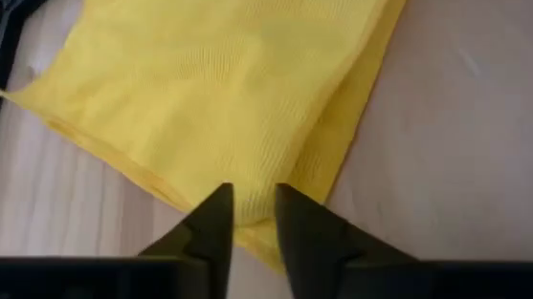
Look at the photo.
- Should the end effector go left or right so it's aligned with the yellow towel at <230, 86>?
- left
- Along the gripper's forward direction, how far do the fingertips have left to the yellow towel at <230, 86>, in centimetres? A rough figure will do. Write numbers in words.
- seven centimetres
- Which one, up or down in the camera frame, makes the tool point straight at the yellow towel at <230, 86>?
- up
